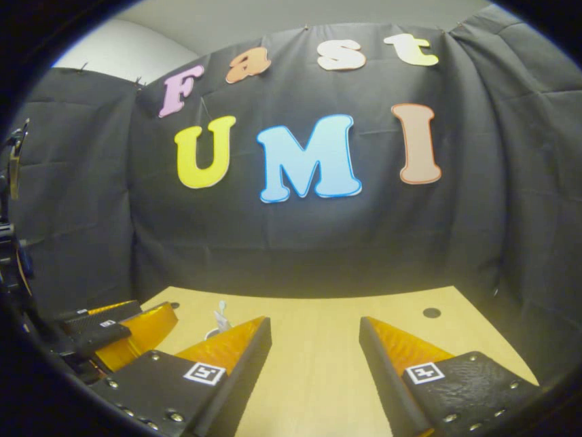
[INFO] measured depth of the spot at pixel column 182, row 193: 0.918 m
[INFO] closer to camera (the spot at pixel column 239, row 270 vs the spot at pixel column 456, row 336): the spot at pixel column 456, row 336
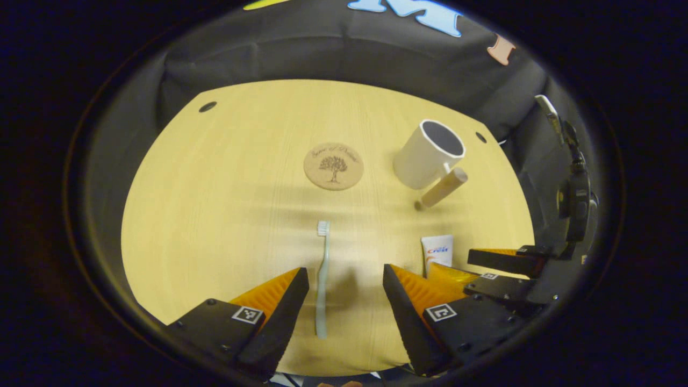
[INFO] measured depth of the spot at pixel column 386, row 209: 0.249 m
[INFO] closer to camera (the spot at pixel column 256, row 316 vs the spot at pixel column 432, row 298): the spot at pixel column 256, row 316
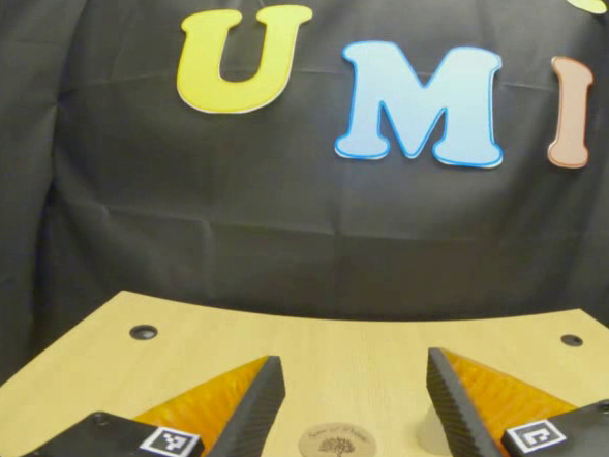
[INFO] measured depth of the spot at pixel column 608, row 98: 0.597 m
